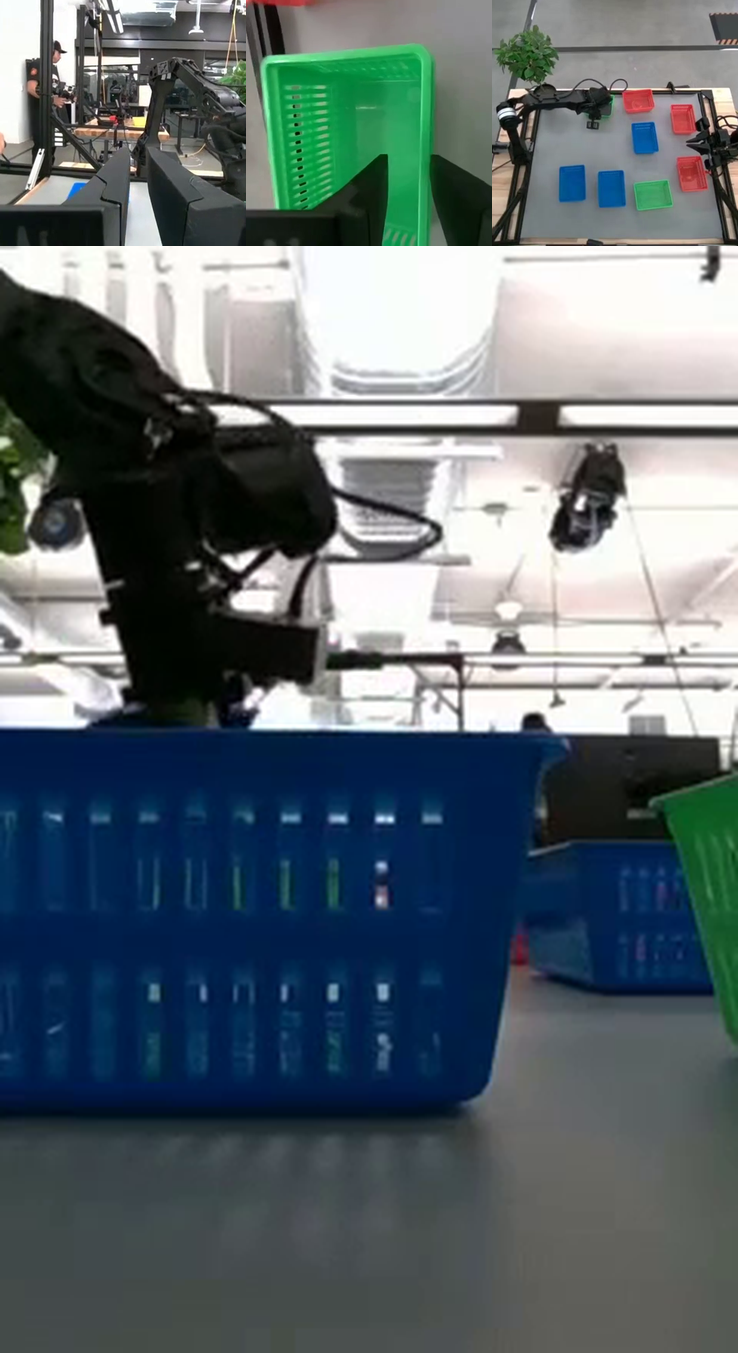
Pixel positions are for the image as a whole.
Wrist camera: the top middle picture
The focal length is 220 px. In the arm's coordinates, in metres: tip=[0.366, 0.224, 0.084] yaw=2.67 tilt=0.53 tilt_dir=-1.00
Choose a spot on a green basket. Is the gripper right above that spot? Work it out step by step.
Green basket: at (348, 130)
Spot straight below the gripper: (444, 141)
Gap right in the picture ≈ -0.080 m
Gap up in the picture ≈ 0.007 m
Picture right, in the arm's axes = (cos(yaw), sin(yaw)) = (cos(2.67), sin(2.67)) = (-0.891, 0.454)
Picture up, in the arm's axes = (-sin(yaw), cos(yaw)) = (-0.454, -0.891)
Move = gap right × picture right + gap up × picture up = -0.080 × (-0.891, 0.454) + 0.007 × (-0.454, -0.891) = (0.068, -0.043) m
Target = tip + move = (0.366, 0.224) + (0.068, -0.043) = (0.434, 0.181) m
Distance to move = √(0.068² + (-0.043)²) = 0.080 m
Lined up (within 0.02 m)? 0.080 ≥ 0.02, so no
